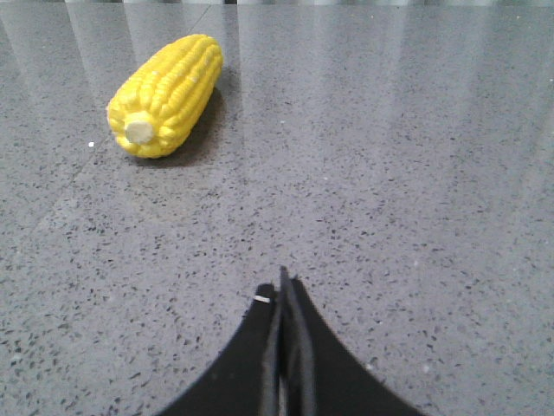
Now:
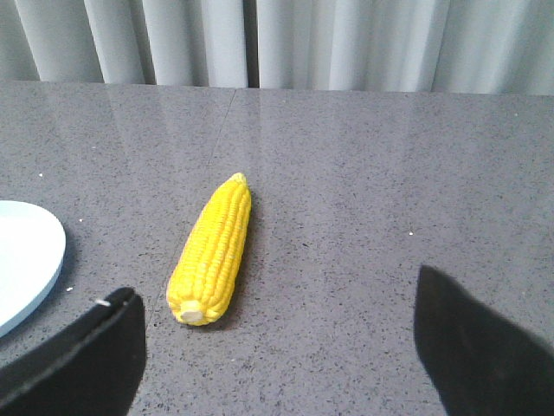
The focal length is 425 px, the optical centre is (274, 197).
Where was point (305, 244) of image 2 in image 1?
[287, 103]
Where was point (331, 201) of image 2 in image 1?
[319, 73]
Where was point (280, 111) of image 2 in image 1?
[259, 17]
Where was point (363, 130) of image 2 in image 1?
[352, 28]
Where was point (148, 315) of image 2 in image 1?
[87, 156]
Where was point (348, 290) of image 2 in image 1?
[341, 134]
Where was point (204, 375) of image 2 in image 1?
[155, 202]
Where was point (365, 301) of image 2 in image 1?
[362, 141]
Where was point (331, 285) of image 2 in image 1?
[319, 131]
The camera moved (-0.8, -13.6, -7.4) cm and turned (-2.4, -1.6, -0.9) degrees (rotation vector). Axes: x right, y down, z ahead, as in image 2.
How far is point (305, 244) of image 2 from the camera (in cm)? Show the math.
Match in image 1: (287, 103)
Lens distortion: small
Corrected for the turn = (287, 103) rotated by (2.4, 1.6, 0.9) degrees = (301, 84)
Shift in y = 84 - 244 = -160 px
Pixels from centre = 84 - 197 = -113 px
Depth = (focal length × move down - pixels from centre × move ahead) / shift = (425 × (-13.6) - (-113) × (-7.4)) / (-160) = (-5780 - 836.2) / (-160) = -6616.2 / (-160) = 41.4 cm
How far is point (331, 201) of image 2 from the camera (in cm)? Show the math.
Match in image 1: (319, 73)
Lens distortion: small
Corrected for the turn = (319, 73) rotated by (2.4, 1.6, 0.9) degrees = (334, 54)
Shift in y = 54 - 201 = -147 px
Pixels from centre = 54 - 197 = -143 px
Depth = (focal length × move down - pixels from centre × move ahead) / shift = (425 × (-13.6) - (-143) × (-7.4)) / (-147) = (-5780 - 1058.2) / (-147) = -6838.2 / (-147) = 46.5 cm
